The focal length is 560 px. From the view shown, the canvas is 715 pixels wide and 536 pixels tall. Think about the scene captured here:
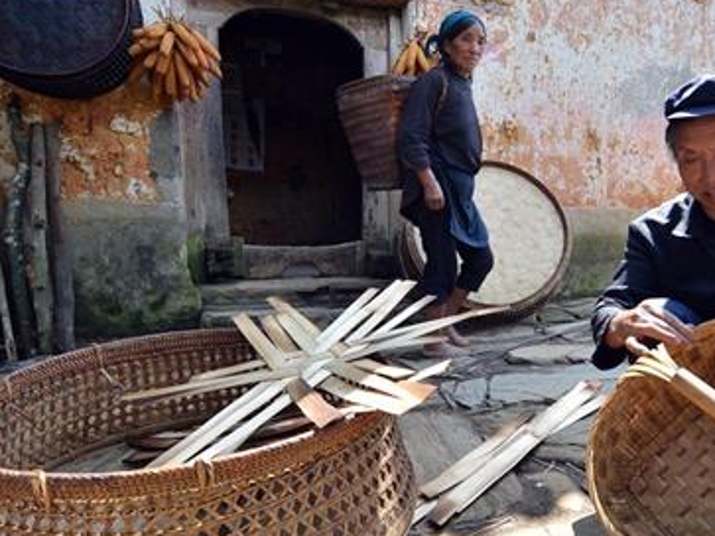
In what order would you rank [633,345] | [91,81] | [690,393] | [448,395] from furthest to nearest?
1. [91,81]
2. [448,395]
3. [633,345]
4. [690,393]

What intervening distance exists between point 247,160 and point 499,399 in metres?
5.79

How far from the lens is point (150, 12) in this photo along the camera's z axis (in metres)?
3.64

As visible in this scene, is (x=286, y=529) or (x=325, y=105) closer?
(x=286, y=529)

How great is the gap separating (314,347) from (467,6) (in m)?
3.43

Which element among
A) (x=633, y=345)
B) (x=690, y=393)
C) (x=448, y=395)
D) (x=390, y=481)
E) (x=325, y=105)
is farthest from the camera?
(x=325, y=105)

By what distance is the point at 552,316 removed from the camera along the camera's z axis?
401 cm

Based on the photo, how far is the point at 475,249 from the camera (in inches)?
125

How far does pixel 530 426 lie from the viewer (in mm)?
2007

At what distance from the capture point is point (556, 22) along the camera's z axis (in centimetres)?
454

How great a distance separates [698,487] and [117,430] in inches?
78.2

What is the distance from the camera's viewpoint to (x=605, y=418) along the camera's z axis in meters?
1.27

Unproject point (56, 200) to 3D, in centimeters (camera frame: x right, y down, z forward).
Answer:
(-169, -38, 345)

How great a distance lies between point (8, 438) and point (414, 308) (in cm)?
132

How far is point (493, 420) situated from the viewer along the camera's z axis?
216 centimetres

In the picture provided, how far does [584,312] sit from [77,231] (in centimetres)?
343

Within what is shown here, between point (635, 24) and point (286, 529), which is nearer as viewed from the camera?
point (286, 529)

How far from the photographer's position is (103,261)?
3562mm

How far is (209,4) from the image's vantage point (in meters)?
4.00

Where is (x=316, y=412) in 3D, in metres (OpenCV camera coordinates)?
(-0.09, 0.35, 1.36)

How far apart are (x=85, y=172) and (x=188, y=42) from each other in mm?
977

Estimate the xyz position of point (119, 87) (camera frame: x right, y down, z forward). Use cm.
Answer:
(-138, -105, 354)

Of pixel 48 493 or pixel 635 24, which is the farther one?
pixel 635 24
